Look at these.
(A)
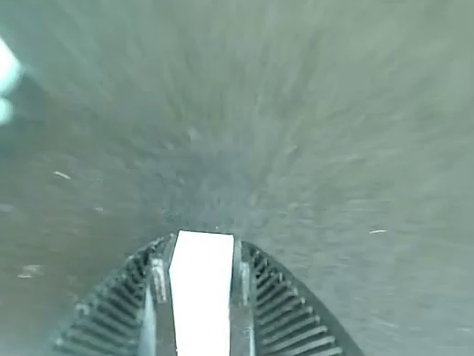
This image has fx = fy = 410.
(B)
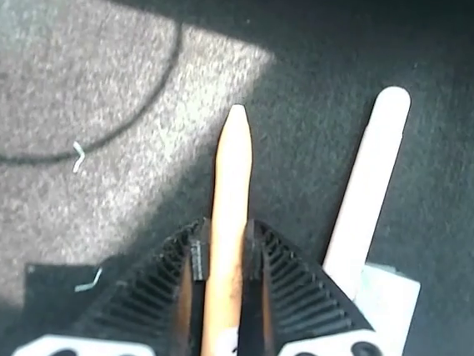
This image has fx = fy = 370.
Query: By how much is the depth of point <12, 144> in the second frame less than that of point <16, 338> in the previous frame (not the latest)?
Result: 50 mm
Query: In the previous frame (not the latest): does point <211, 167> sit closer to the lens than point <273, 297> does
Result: nope
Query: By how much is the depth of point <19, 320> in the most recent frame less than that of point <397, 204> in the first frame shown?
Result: 25 mm
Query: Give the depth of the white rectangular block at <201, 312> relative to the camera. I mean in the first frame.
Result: 123 mm
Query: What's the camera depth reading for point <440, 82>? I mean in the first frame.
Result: 131 mm
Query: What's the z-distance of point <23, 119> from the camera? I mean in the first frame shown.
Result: 139 mm
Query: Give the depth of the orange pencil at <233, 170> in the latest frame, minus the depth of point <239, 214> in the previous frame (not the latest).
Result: -22 mm
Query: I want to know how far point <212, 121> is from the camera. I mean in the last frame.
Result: 139 mm
